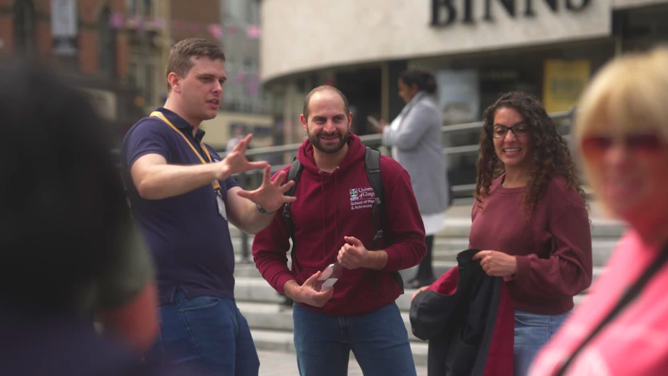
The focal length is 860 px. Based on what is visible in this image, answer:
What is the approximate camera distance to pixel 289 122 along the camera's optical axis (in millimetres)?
20050

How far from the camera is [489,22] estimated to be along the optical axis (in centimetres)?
1407

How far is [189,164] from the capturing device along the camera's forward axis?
338 centimetres

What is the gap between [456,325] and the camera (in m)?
3.43

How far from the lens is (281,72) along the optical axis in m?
18.5

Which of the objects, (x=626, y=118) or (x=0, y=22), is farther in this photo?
(x=0, y=22)

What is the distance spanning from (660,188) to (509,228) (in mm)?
2204

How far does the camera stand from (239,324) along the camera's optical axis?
11.4ft

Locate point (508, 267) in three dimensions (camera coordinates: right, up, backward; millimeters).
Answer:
(671, -306, -3285)

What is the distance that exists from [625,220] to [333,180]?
249 centimetres

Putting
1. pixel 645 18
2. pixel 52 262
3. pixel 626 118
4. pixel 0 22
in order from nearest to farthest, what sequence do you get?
pixel 52 262
pixel 626 118
pixel 645 18
pixel 0 22

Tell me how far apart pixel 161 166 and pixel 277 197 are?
0.43 m

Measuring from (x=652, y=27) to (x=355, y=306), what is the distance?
1062cm

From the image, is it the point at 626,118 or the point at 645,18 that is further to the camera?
the point at 645,18

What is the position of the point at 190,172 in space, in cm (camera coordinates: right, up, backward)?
(-49, 5, -294)

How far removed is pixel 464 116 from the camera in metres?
14.9

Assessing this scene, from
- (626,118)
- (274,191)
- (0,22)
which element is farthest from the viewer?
(0,22)

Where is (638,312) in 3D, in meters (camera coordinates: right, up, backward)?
(0.45, -0.19, -1.28)

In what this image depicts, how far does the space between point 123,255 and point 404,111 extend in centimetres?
585

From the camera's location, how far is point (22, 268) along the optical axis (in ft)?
3.43

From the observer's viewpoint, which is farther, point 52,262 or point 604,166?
point 604,166

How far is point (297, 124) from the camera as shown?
64.4 ft

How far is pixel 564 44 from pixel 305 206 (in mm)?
10780
